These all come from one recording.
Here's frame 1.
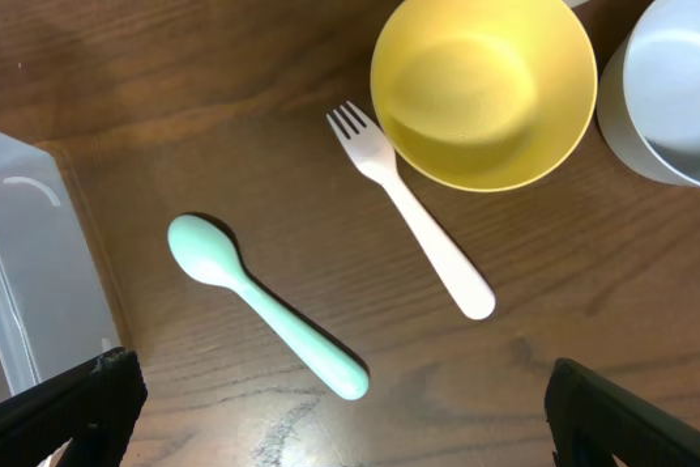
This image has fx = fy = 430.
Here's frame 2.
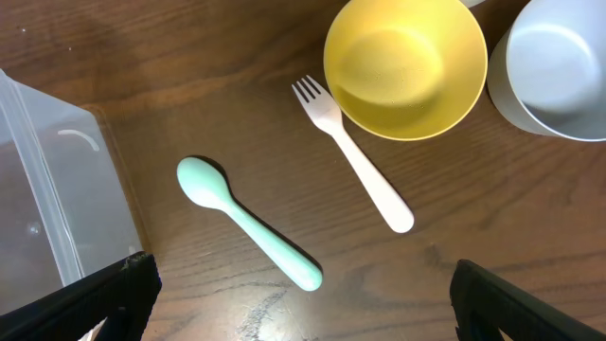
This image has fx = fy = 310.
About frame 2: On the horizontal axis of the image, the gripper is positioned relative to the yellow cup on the left.
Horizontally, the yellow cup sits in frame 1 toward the right.
